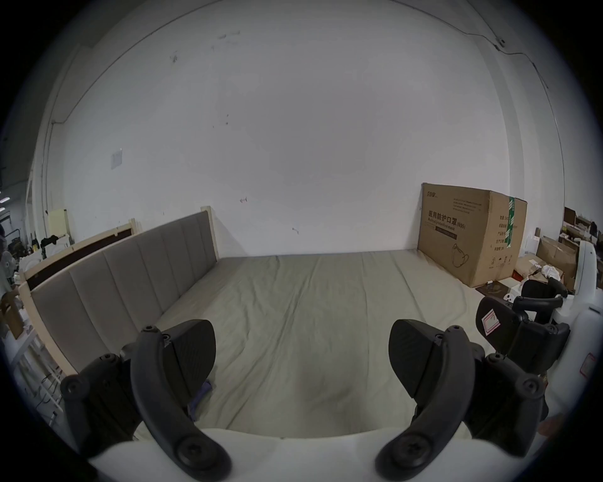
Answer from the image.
[request] How much extra depth does the point at column 325, row 154 have over the point at column 318, row 358?
[reply] 23.0 inches
[request] How much extra depth does the point at column 351, row 200 have over the point at column 349, row 306?
[reply] 17.9 inches
[request] Depth estimate for the point at column 349, row 248, please.
[reply] 47.1 inches
[request] Find the distance between the point at column 163, row 174 and the camera.
[reply] 40.8 inches
